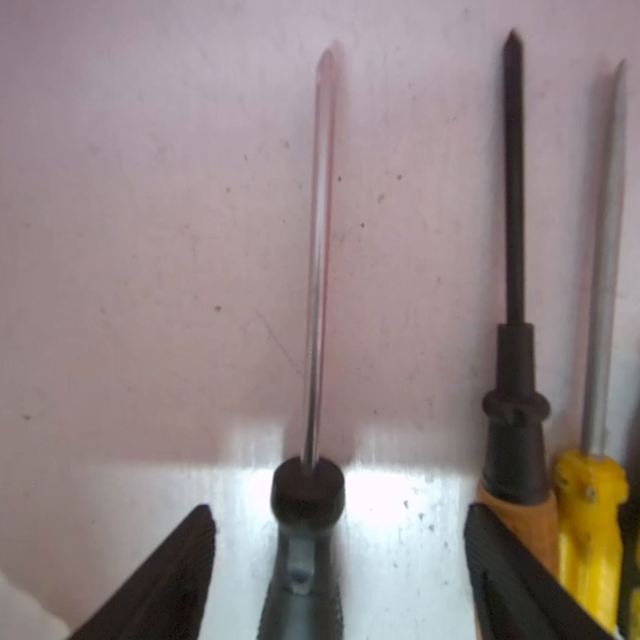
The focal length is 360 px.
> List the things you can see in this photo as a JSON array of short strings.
["screwdriver with a black handle", "screwdriver with a black shaft and an orange and black handle", "screwdriver with a yellow handle", "black gripper fingers", "pale surface"]
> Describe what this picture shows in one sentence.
Several screwdrivers lie side by side on a pale, speckled surface, with two black gripper fingers reaching in from the bottom edge.
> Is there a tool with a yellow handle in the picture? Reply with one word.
Yes
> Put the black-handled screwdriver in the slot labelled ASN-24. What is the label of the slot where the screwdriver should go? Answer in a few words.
Slot ASN-24
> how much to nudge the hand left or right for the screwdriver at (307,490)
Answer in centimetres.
1.1 to the left
